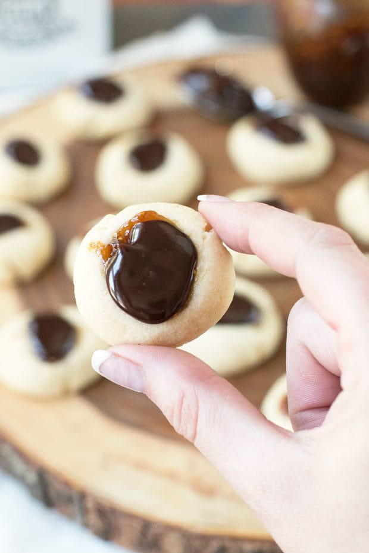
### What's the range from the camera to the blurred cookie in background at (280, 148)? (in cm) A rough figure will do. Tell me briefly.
44 cm.

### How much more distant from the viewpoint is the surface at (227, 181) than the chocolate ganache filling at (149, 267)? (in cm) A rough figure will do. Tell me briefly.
Roughly 22 cm farther from the camera.

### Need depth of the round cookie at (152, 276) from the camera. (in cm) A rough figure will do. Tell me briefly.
Roughly 23 cm from the viewpoint.

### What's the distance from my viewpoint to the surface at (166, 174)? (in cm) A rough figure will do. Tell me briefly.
43 cm.

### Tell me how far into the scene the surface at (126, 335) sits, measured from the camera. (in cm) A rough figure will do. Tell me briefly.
Somewhere near 24 cm.

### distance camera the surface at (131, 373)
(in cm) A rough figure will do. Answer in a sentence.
I'd estimate 23 cm.

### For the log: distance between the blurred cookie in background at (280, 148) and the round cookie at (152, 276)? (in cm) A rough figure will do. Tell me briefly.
Roughly 23 cm.

